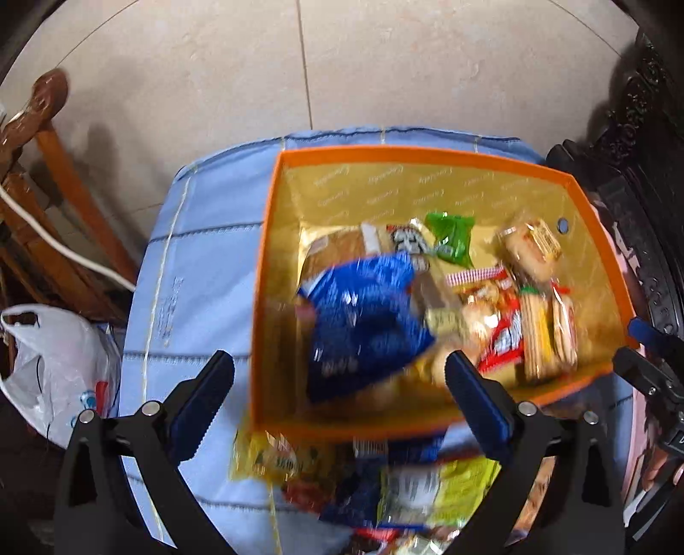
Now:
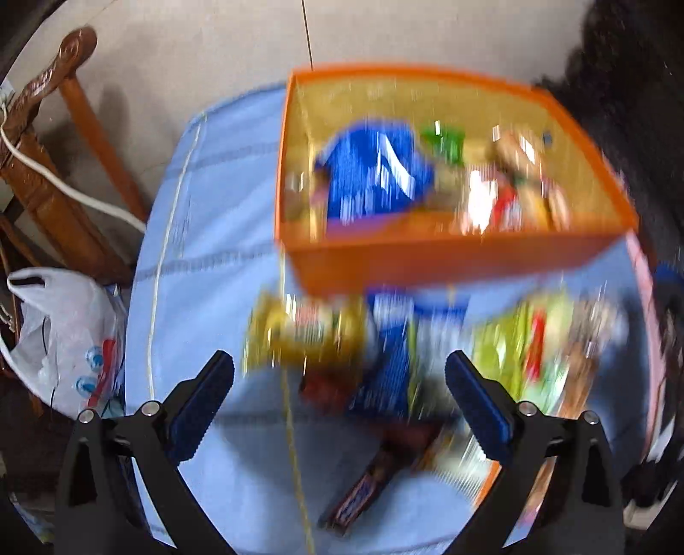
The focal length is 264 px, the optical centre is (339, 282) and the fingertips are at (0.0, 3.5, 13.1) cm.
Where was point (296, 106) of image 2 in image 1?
[283, 191]
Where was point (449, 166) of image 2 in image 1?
[453, 264]
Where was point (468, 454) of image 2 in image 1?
[427, 550]
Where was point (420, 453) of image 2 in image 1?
[385, 542]
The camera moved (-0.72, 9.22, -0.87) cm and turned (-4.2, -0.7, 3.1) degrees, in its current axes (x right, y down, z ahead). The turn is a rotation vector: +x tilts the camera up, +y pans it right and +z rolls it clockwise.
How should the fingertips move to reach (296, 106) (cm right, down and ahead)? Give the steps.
In image 1: (283, 191)
Lens distortion: too large to triangulate
Depth by eye ≈ 22.0 cm
Right of the camera ≈ -4.3 cm
Down from the camera ≈ -17.8 cm
From the fingertips = (right, down, depth) - fingertips = (-4.3, -17.8, 22.0) - (0.0, 3.5, 13.1) = (-4.3, -21.3, 8.9) cm
Between the fingers? no
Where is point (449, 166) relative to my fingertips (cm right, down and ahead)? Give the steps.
In image 1: (453, 264)
Lens distortion: too large to triangulate
Depth by eye ≈ 26.9 cm
Right of the camera ≈ 13.0 cm
Down from the camera ≈ -13.6 cm
From the fingertips = (right, down, depth) - fingertips = (13.0, -13.6, 26.9) - (0.0, 3.5, 13.1) = (13.0, -17.1, 13.8) cm
Between the fingers? no
